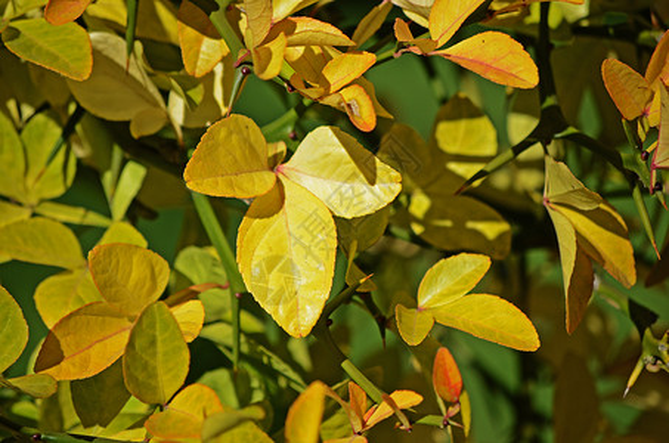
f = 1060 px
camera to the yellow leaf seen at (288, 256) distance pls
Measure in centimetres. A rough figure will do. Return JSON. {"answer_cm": 27}
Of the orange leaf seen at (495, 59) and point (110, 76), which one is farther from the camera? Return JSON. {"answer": "point (110, 76)"}
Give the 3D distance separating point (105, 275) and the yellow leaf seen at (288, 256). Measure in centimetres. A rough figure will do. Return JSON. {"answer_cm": 5}
